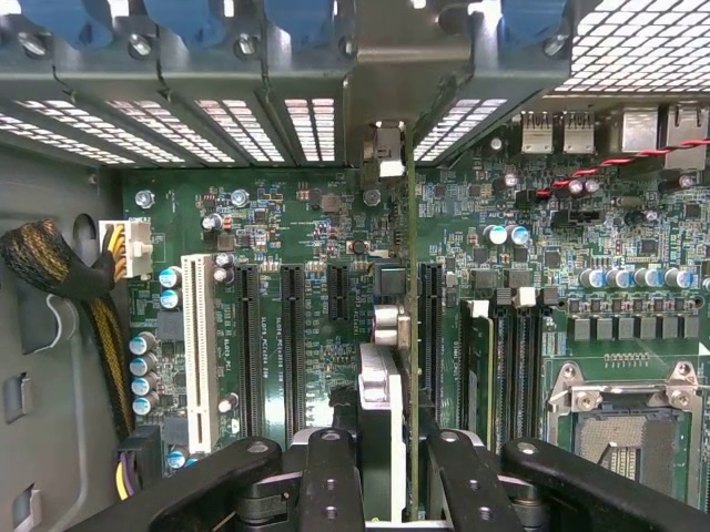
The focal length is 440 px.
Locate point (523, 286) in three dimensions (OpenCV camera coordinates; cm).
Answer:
(7.7, 0.7, 19.7)

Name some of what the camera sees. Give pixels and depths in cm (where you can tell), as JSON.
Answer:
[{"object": "CPU socket", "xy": [638, 426], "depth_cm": 20.6}, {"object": "gpu", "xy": [383, 399]}, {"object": "green motherboard", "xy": [279, 221], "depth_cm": 19.6}]

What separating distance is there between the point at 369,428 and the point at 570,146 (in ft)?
0.47

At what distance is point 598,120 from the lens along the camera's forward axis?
0.595 ft

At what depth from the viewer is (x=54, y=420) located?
15.7 cm

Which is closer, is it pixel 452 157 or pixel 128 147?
pixel 128 147

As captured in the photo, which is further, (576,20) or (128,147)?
(128,147)

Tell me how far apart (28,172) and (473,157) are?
0.17m

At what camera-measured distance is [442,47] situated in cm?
8.4

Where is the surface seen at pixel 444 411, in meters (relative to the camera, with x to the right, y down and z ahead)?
(0.042, 0.065, 0.202)

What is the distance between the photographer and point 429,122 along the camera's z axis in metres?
0.12

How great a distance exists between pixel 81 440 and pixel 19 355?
0.05 meters

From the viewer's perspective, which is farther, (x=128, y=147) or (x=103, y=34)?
(x=128, y=147)

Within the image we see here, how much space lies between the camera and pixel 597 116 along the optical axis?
0.18 m

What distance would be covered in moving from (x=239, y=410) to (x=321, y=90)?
154 mm

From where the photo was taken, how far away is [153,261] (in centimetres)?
19.5

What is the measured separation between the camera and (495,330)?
19.8cm

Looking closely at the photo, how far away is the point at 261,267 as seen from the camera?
19.7cm
